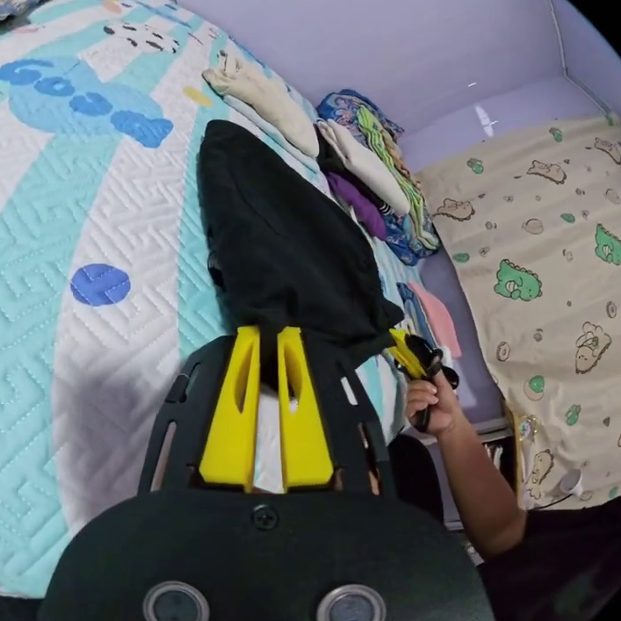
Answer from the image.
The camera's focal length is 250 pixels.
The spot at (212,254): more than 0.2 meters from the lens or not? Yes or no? yes
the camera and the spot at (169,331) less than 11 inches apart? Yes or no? yes
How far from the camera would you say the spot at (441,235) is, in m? roughly 1.469 meters
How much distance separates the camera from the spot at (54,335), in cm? roughly 9.7 centimeters
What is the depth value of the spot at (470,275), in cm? roughly 129.0 centimeters
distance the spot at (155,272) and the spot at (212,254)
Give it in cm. roughly 7.2 centimeters
